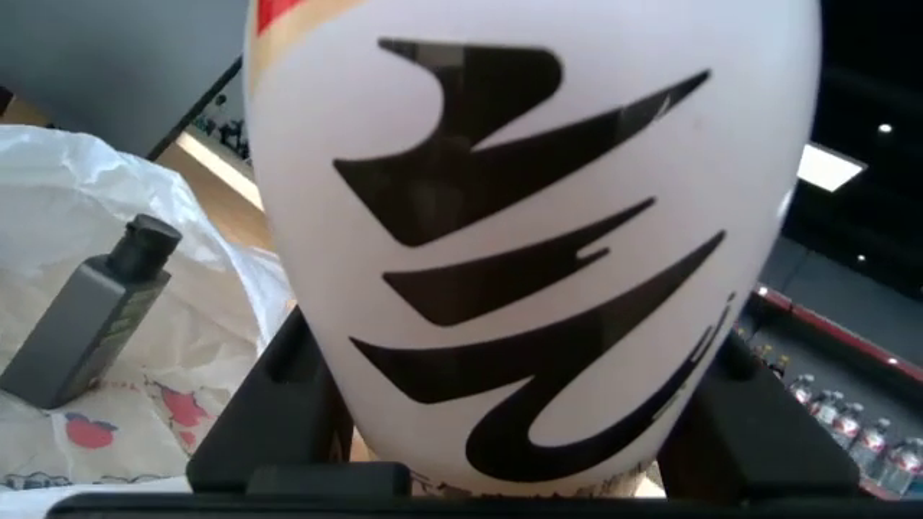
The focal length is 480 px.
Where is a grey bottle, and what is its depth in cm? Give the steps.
Pixel: (94, 309)
Opposite edges: (61, 290), (128, 337)
Span in the image = √((128 - 61)² + (337 - 290)²) = 82 px
Physical span ≈ 5.6 cm
Depth = focal length × physical span / span in the image = 480 × 5.6 / 82 = 32.8 cm
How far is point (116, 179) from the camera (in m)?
0.386
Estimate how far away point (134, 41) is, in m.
0.620
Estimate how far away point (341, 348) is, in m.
0.069
